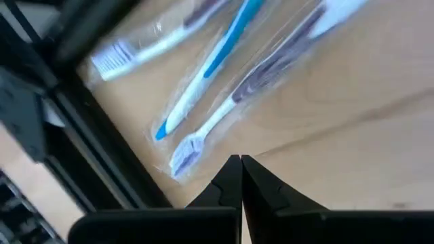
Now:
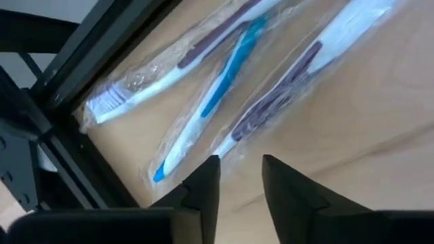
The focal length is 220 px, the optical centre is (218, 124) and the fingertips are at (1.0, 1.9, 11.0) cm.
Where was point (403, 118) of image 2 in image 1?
[396, 87]
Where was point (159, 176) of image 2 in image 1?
[160, 134]
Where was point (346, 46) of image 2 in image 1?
[350, 10]
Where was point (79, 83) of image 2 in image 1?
[83, 38]
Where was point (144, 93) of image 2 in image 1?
[149, 51]
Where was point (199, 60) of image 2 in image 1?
[205, 19]
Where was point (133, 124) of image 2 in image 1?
[137, 83]
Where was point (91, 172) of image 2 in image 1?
[96, 128]
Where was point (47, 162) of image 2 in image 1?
[54, 116]
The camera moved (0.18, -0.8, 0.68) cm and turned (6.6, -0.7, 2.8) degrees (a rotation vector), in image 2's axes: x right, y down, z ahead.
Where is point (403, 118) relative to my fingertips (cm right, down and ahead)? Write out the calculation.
In image 1: (396, 87)
Lens distortion: small, but there's too little parallax to triangulate reliably
Depth by eye ≈ 9.8 cm
Right of the camera = (x - centre x) · depth / focal length = (403 - 218) · 9.8 / 220 = 8.2 cm
Down from the camera = (y - centre y) · depth / focal length = (118 - 124) · 9.8 / 220 = -0.3 cm
From the fingertips = (right, down, depth) - fingertips = (8.2, -0.3, 9.8) - (1.0, 1.9, 11.0) = (7.2, -2.2, -1.2) cm
If I closed now, would that point be between the fingertips? no
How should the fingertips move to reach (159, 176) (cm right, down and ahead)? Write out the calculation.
In image 1: (160, 134)
Lens distortion: small
Corrected for the turn = (160, 134) rotated by (-6.6, 0.7, -2.8) degrees = (163, 162)
Disparity in y = 162 - 176 = -14 px
Pixels from centre = 162 - 124 = 38 px
Depth = (focal length · move down - pixels from centre · move ahead) / disparity = (220 · (-0.8) - 38 · 0.68) / (-14) = (-176 - 25.84) / (-14) = -201.84 / (-14) = 14.4 cm
Right of the camera = (x - centre x) · depth / focal length = (159 - 218) · 14.4 / 220 = -3.9 cm
Down from the camera = (y - centre y) · depth / focal length = (176 - 124) · 14.4 / 220 = 3.4 cm
From the fingertips = (right, down, depth) - fingertips = (-3.9, 3.4, 14.4) - (1.0, 1.9, 11.0) = (-4.9, 1.5, 3.4) cm
If I closed now, would that point be between the fingertips? no
